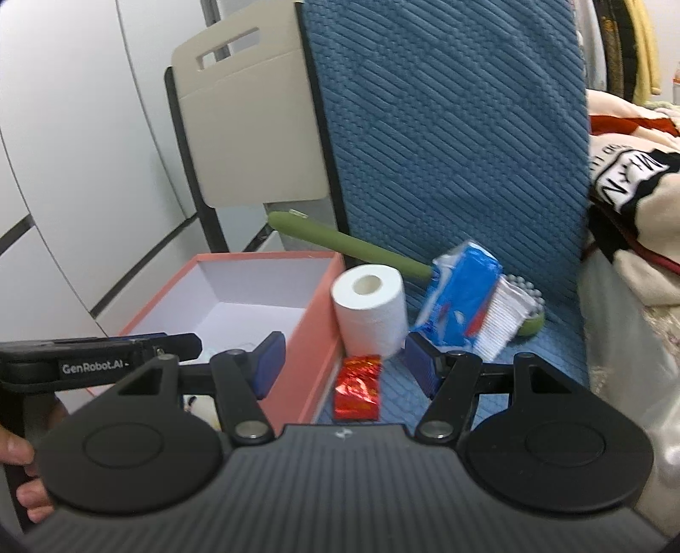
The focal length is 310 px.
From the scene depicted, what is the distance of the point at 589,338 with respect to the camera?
31.3 cm

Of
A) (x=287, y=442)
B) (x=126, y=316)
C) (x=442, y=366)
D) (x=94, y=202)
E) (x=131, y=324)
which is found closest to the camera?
(x=287, y=442)

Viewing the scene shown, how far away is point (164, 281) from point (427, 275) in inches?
23.84

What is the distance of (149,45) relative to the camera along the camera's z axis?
0.508 meters

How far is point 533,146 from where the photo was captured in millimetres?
326

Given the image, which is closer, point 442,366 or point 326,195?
point 442,366

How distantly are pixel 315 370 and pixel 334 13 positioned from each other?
467mm

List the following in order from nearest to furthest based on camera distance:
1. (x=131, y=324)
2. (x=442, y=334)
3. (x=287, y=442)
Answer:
(x=287, y=442) → (x=442, y=334) → (x=131, y=324)

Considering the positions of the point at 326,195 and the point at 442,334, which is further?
the point at 326,195

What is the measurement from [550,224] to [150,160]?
80.9cm

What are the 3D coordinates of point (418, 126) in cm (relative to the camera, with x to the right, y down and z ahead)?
(9.3, -16.9, 36.6)

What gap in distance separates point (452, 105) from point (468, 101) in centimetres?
2.2

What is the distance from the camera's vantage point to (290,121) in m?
0.429

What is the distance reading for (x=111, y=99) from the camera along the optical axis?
1.486 feet

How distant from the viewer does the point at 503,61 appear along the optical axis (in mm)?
288

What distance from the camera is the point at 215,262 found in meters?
0.546

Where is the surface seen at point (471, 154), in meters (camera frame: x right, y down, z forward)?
(0.162, -0.134, 0.362)

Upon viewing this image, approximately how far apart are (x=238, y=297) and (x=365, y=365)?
1.031ft

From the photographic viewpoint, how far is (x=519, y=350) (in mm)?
370

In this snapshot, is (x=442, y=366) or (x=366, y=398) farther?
(x=366, y=398)

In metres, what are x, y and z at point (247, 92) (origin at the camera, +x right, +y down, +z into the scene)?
(-0.159, -0.266, 0.427)

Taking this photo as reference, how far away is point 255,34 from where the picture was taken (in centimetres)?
38.1

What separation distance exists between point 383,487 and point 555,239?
1.466 feet
